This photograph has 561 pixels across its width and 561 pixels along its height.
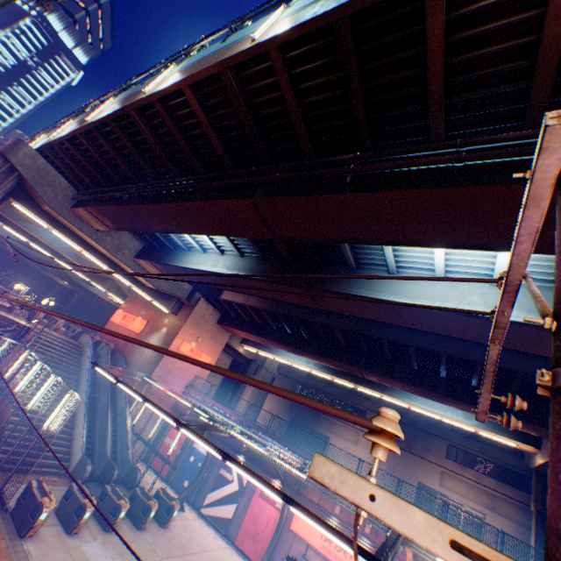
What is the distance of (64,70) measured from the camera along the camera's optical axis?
3017 inches

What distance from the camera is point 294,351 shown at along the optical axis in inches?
1018

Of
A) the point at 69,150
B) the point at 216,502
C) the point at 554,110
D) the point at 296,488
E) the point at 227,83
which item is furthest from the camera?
the point at 216,502

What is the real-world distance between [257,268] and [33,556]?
48.1 ft

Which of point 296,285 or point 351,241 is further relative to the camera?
point 296,285

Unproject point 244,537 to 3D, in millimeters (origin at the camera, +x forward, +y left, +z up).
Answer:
(18641, 2359, -17097)

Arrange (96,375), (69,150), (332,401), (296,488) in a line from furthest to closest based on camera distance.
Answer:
1. (332,401)
2. (96,375)
3. (296,488)
4. (69,150)

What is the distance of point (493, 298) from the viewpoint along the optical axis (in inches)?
378

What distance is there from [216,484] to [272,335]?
483 inches

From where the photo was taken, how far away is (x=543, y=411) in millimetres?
15656

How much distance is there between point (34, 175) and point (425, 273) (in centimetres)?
2274

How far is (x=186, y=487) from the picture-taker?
2220 cm

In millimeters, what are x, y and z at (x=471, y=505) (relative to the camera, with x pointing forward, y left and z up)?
(29562, -20093, -23696)

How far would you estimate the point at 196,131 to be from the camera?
10.5 meters

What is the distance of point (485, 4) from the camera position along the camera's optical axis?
16.2 ft

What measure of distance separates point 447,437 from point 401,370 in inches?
852

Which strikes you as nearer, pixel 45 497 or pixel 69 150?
pixel 45 497

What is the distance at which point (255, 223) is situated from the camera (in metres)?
10.8

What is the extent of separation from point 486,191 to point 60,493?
22796mm

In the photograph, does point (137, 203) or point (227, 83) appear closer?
point (227, 83)

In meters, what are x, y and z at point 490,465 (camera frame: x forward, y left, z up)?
(31.25, -23.39, -20.56)

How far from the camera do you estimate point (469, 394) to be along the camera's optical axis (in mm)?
17500

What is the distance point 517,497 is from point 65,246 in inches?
2132
